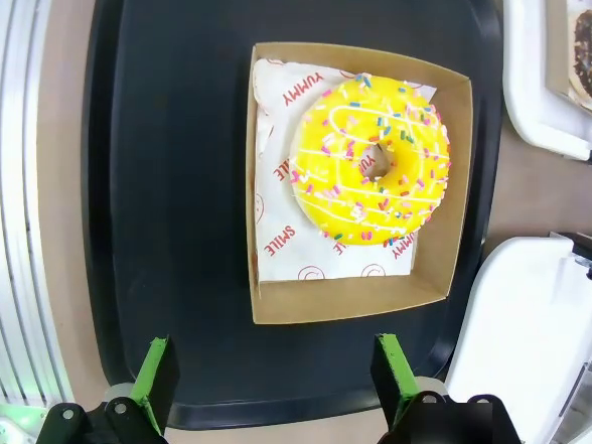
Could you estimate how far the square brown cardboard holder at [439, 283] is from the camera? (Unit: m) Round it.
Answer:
0.23
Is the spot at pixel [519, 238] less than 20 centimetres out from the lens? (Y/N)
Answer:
N
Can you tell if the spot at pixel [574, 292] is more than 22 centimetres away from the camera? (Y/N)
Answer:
Y
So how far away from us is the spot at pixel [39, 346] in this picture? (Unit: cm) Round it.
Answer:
34
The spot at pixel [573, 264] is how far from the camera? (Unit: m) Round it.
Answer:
0.32
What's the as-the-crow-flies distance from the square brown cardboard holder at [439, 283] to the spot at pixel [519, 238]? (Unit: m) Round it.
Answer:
0.09
